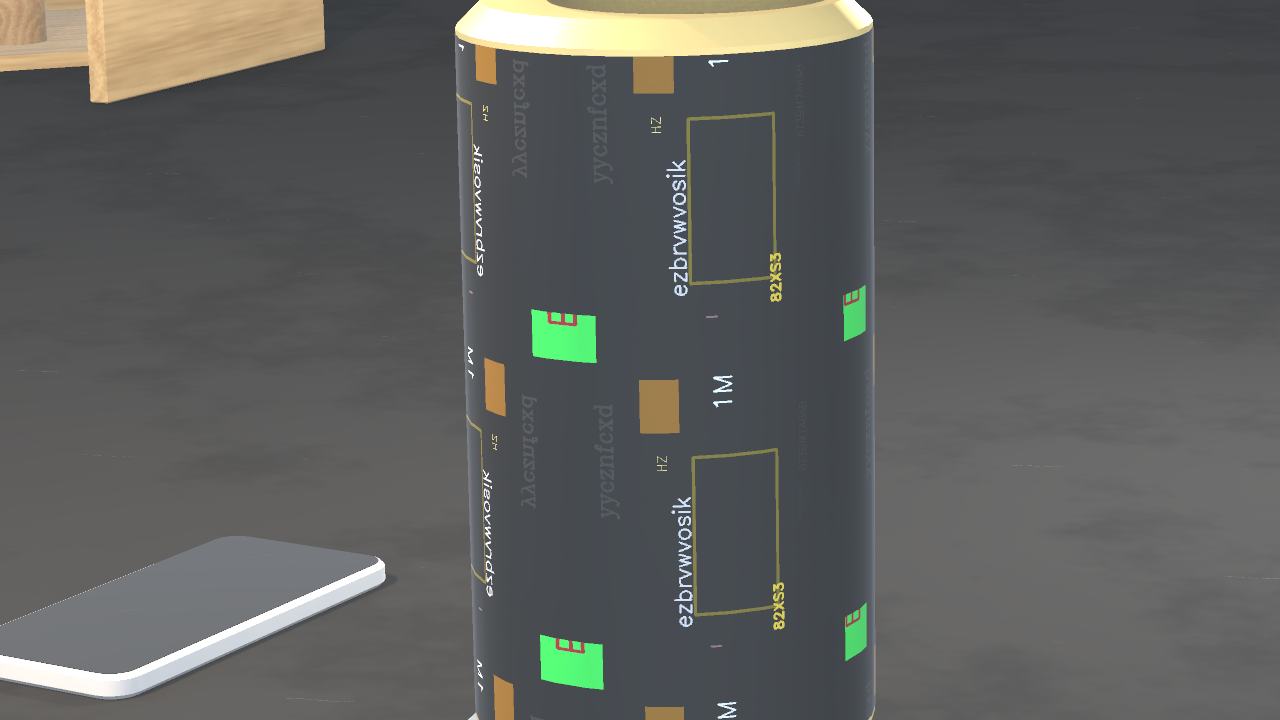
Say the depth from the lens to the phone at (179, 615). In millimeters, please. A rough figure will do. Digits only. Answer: 1088
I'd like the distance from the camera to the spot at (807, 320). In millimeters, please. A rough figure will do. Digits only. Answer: 515
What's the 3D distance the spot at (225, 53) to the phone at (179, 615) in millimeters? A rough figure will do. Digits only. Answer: 1323
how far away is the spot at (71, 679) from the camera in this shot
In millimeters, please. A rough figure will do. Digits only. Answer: 1035
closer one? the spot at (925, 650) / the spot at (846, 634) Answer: spot at (846, 634)
